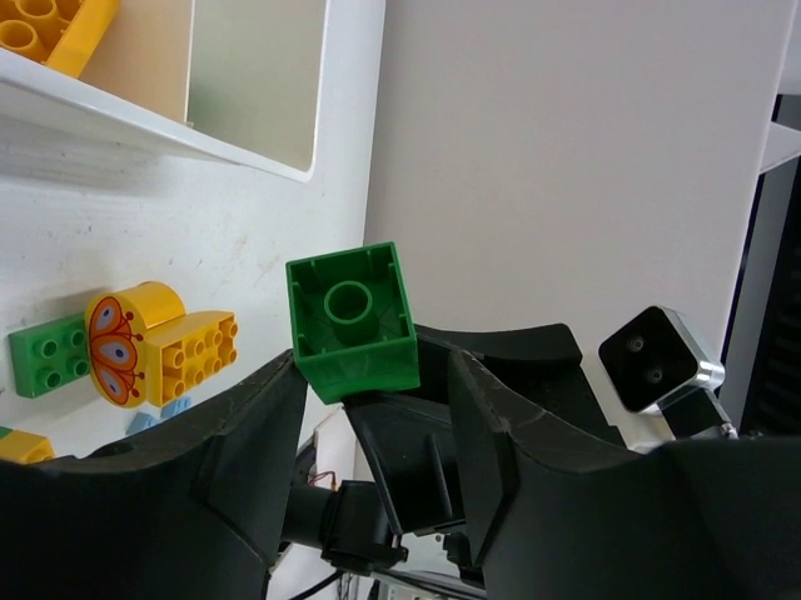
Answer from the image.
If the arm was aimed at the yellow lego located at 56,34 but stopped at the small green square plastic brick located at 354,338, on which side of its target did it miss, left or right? right
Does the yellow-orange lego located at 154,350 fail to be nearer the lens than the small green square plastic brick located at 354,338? yes
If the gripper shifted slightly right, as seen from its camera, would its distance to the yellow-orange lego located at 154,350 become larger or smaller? larger
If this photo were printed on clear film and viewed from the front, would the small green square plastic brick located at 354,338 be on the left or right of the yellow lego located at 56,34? right
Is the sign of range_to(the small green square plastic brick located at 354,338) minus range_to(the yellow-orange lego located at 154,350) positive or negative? negative
